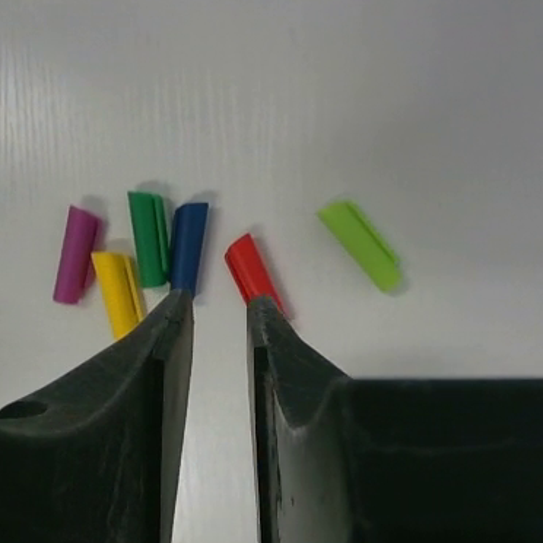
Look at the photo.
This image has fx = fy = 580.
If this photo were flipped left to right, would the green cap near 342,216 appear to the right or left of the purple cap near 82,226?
left
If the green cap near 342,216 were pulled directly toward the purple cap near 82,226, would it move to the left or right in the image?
left
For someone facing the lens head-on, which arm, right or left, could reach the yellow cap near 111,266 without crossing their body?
right
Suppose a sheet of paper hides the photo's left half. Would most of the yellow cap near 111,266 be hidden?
yes
